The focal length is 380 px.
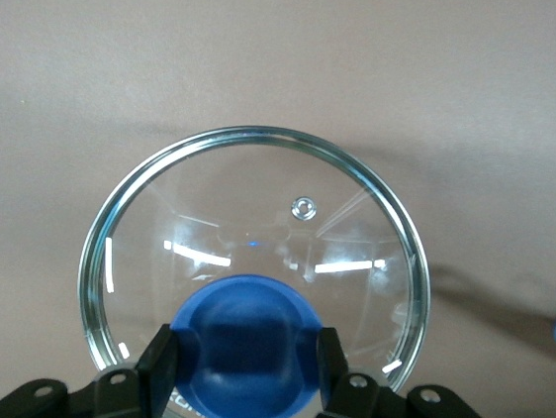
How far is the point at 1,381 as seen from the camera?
35.1 centimetres

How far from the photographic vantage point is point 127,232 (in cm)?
28.5

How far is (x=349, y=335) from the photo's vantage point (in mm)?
308

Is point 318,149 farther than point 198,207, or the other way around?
point 198,207

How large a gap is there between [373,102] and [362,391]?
24.3 cm

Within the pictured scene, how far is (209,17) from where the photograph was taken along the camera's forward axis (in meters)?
0.29

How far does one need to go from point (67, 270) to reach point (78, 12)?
209 mm

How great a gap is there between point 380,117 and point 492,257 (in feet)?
0.52

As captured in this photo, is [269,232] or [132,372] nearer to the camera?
[132,372]

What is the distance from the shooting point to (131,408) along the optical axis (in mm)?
95

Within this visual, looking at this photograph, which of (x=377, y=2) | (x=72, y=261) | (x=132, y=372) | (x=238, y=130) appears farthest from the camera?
(x=72, y=261)

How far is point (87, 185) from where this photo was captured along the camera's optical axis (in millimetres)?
313

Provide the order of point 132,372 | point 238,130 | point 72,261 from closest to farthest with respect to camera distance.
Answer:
point 132,372
point 238,130
point 72,261

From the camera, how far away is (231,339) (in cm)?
14.7

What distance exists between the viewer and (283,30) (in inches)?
11.46

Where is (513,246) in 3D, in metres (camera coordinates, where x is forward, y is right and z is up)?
(0.331, 0.203, -0.032)

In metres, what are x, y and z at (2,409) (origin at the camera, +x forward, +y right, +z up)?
(0.097, -0.072, -0.052)

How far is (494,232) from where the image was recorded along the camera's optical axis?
32.8 centimetres

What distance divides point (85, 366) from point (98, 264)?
8.74 inches

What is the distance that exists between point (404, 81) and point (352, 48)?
48 millimetres

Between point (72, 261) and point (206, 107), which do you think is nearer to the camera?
point (206, 107)

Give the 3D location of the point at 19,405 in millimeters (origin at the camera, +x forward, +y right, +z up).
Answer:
(99, -69, -52)

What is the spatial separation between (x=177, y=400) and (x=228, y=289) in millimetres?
93
